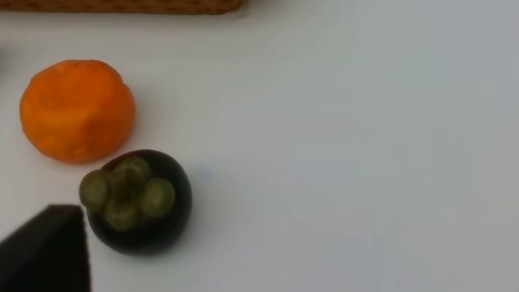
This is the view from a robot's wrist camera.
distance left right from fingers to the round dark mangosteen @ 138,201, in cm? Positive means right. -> -8.9
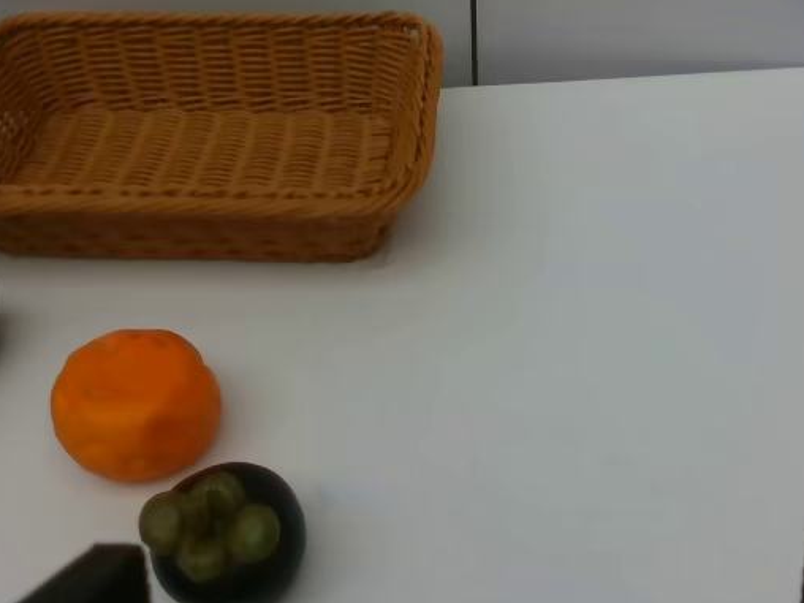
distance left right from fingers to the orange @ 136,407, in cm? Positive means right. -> -14.0
